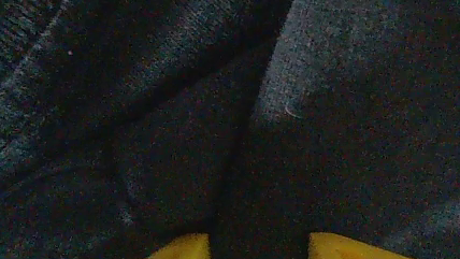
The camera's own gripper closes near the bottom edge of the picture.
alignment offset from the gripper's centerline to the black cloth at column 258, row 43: 0 mm left, 45 mm up.
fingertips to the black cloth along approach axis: 11 mm.
